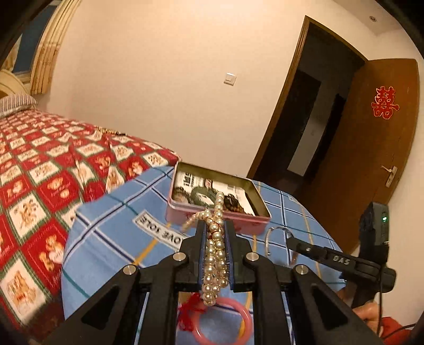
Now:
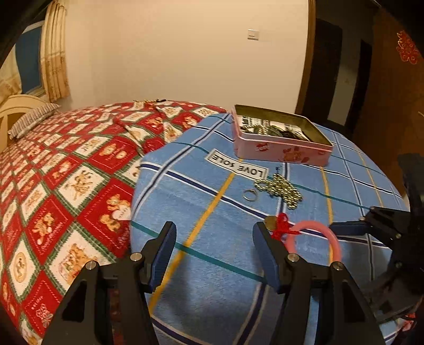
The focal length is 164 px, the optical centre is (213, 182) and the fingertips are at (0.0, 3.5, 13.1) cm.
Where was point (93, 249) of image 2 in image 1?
[32, 281]
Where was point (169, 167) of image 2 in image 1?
[97, 225]
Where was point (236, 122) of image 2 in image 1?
[173, 183]
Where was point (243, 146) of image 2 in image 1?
[171, 213]
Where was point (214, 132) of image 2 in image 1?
[151, 190]
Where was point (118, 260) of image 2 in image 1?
[51, 296]
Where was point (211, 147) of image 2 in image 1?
[142, 208]
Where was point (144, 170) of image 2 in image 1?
[77, 222]
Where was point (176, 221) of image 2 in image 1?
[94, 280]
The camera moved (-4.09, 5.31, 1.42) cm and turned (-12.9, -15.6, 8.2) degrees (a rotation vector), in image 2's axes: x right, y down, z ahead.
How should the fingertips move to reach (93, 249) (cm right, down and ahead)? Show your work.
Match in image 1: (32, 281)
Lens distortion: too large to triangulate
Depth: about 14.6 cm
Right of the camera: about -14.5 cm
Down from the camera: about 8.1 cm
From the fingertips = (right, down, depth) - fingertips = (-14.5, 8.1, 14.6) - (0.0, 3.5, 13.1) = (-14.5, 4.6, 1.5) cm
Between the fingers? no
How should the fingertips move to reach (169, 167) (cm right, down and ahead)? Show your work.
Match in image 1: (97, 225)
Lens distortion: too large to triangulate
Depth: about 21.2 cm
Right of the camera: about -5.9 cm
Down from the camera: about -2.1 cm
From the fingertips = (right, down, depth) - fingertips = (-5.9, -2.1, 21.2) - (0.0, 3.5, 13.1) = (-5.9, -5.6, 8.1) cm
Between the fingers? no
